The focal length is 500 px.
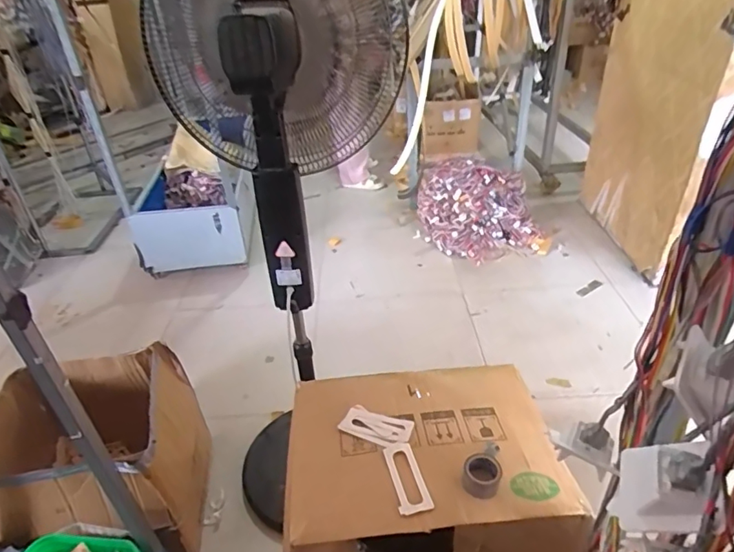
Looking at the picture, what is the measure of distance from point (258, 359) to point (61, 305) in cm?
100.0

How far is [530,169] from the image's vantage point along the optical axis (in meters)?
2.71

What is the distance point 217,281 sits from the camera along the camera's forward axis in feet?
6.85

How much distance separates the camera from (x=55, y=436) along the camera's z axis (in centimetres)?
128.6

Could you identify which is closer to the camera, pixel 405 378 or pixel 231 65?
pixel 231 65

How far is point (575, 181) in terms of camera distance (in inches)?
100.34

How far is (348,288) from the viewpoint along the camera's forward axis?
1946mm

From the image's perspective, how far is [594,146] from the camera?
2383 millimetres

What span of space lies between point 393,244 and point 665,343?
1922mm

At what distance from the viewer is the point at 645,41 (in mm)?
1975

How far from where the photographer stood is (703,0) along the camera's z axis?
5.318 feet

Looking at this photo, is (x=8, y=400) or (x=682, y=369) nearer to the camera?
(x=682, y=369)

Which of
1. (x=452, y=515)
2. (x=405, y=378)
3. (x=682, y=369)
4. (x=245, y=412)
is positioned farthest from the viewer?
(x=245, y=412)

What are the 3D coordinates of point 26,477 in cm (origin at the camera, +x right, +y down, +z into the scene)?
(-65.3, 38.6, 93.8)

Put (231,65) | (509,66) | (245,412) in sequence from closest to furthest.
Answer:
(231,65)
(245,412)
(509,66)

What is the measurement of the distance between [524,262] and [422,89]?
861 mm

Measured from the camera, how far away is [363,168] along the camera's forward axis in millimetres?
2763

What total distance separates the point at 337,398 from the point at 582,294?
1.41m

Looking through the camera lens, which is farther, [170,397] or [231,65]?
[170,397]

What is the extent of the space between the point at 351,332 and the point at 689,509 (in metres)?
1.54

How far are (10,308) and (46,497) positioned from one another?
1.978 feet

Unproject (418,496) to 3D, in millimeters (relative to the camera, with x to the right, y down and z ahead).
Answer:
(67, 285, 639)

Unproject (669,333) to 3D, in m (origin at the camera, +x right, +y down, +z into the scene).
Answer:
(0.218, 0.042, 0.362)
